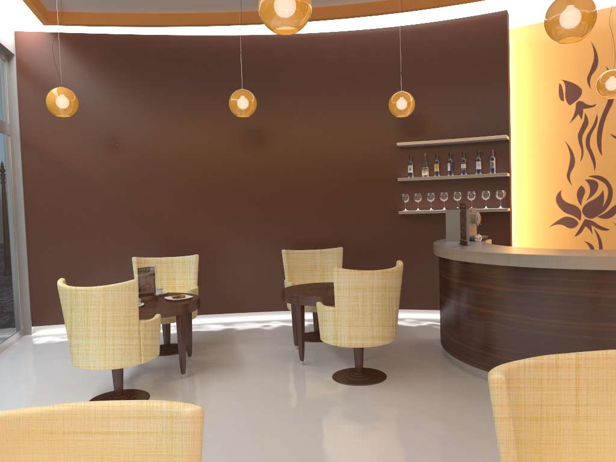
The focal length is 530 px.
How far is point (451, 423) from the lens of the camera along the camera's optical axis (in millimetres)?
3658

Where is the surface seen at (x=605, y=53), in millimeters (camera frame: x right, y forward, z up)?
(3637, 6522, 2173)

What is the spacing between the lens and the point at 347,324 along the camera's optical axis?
4.36 metres

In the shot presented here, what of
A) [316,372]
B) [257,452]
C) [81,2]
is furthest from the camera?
[81,2]

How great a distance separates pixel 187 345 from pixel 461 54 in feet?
15.7

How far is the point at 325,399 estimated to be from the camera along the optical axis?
420 cm

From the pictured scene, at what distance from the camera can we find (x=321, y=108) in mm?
7102

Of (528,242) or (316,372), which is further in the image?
(528,242)

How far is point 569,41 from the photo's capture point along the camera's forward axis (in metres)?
3.42

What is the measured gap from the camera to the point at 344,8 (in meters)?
6.64

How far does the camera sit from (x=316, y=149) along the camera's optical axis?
7135 mm

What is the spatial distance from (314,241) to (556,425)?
5.47m

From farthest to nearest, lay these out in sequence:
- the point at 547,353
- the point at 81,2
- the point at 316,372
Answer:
the point at 81,2 > the point at 316,372 > the point at 547,353

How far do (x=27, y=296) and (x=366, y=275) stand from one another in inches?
186

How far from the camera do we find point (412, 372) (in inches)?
188

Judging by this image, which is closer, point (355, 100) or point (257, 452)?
point (257, 452)

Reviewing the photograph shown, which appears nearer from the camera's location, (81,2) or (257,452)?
(257,452)

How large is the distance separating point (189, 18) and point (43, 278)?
3775 mm

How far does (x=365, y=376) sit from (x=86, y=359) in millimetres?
2275

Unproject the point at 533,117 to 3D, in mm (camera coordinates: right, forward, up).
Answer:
(2990, 7062, 1509)

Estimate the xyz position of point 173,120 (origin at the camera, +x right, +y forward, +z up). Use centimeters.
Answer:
(-176, 700, 146)

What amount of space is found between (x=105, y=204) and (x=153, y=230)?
2.25 ft

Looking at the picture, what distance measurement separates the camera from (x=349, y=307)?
14.2 feet
